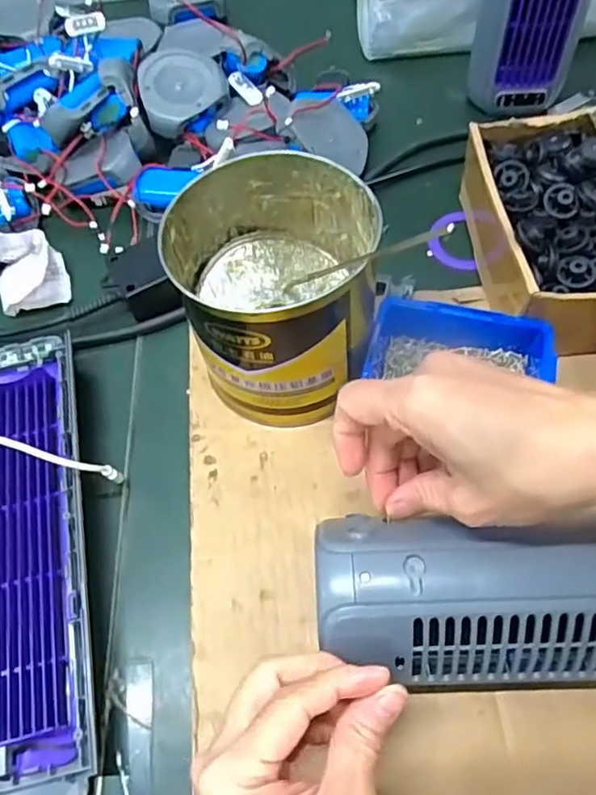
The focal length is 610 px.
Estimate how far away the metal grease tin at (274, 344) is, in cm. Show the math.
Endpoints: (276, 150), (277, 427)
Physical span: about 17.5 cm
Span in the image = sqrt((277 - 276)^2 + (427 - 150)^2) = 277 px
Depth = focal length * physical span / span in the image = 610 * 17.5 / 277 = 38.5 cm
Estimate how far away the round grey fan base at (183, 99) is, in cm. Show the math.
Endpoints: (138, 92), (229, 92)
Physical span: about 8.0 cm
Span in the image = 229 - 138 = 91 px
Depth = focal length * physical span / span in the image = 610 * 8.0 / 91 = 53.6 cm
